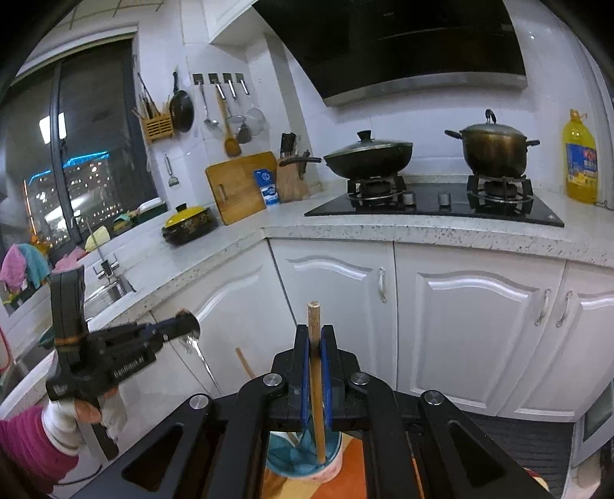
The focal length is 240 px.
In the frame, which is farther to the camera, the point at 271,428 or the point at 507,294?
the point at 507,294

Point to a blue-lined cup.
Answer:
(302, 456)

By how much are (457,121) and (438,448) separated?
1.07 m

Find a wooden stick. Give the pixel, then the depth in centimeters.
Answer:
(315, 357), 11.5 centimeters

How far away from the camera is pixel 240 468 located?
4.2 cm

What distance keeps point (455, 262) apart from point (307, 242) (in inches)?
16.73

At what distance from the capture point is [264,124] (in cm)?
103.6

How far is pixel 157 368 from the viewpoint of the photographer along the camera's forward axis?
545 millimetres

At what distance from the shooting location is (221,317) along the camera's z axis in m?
0.71

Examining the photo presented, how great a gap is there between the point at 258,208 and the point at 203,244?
0.38 m

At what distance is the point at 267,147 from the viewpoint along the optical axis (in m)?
1.11

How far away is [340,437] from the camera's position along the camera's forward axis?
251mm

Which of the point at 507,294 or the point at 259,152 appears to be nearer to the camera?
the point at 507,294

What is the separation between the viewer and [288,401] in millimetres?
72

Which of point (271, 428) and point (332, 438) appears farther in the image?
point (332, 438)

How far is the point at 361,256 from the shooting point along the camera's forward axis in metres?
0.62

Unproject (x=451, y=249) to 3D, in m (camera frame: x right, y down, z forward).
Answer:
(0.316, -0.051, 0.455)

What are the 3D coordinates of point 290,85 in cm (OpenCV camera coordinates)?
(-9.7, -98.1, 95.1)

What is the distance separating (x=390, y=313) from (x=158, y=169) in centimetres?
119.0
